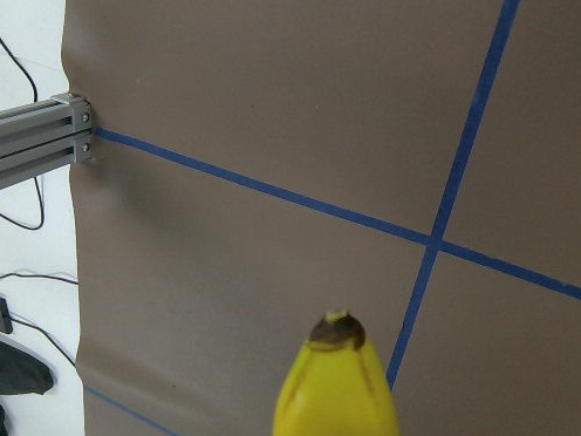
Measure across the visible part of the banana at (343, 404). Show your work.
Actual size: about 3.3 cm
Endpoints: (277, 404), (392, 404)
Size in pixels = 392 - 277 = 115 px
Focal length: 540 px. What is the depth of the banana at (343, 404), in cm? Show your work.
Depth = focal length * actual size / size in pixels = 540 * 3.3 / 115 = 15.5 cm
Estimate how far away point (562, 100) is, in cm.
37.7
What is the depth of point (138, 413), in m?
0.73
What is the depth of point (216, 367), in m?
0.64
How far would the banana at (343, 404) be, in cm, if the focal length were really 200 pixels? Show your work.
Depth = focal length * actual size / size in pixels = 200 * 3.3 / 115 = 5.7 cm
